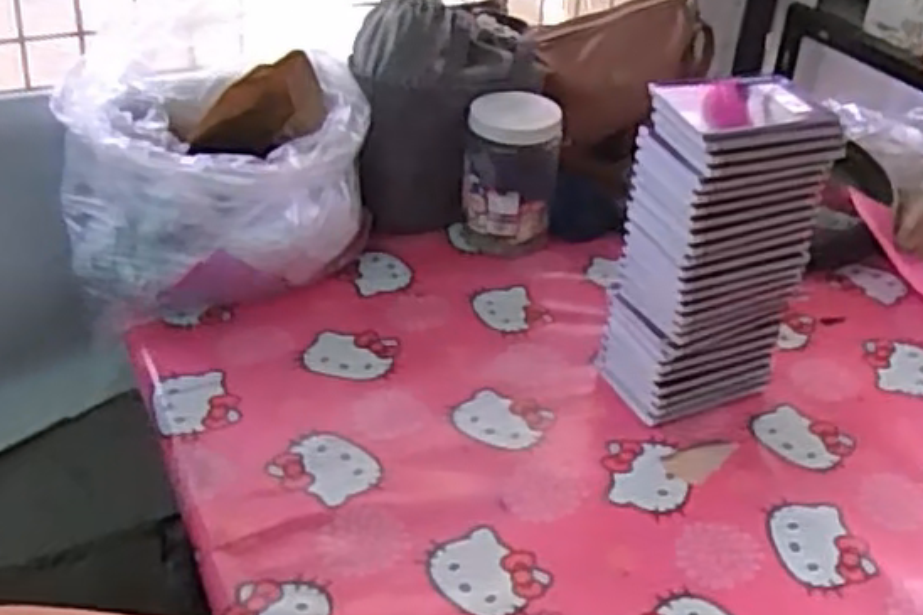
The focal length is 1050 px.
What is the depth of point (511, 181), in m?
1.111
